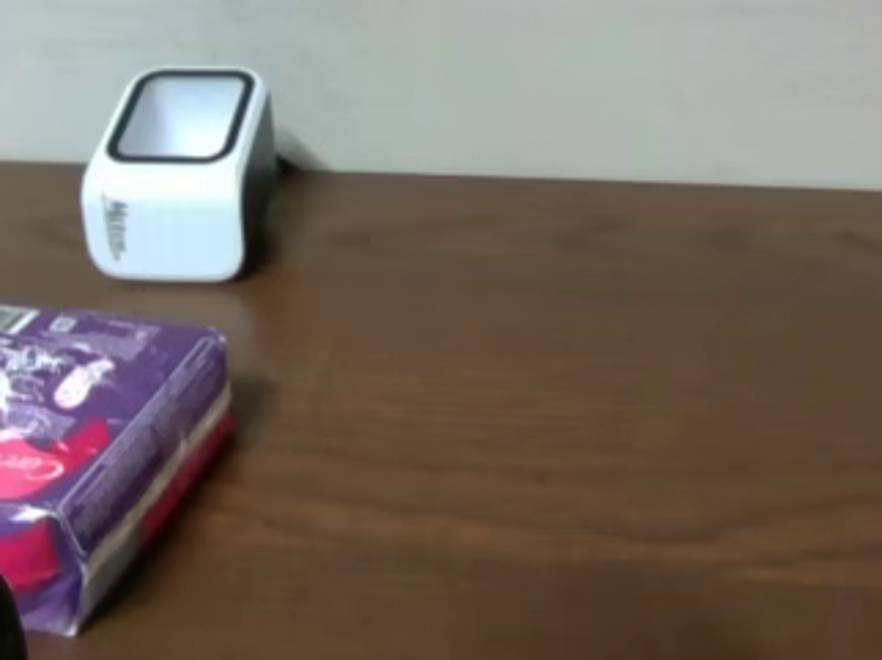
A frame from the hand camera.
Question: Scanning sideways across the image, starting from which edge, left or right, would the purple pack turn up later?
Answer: right

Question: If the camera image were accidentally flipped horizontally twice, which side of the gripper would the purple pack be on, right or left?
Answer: left

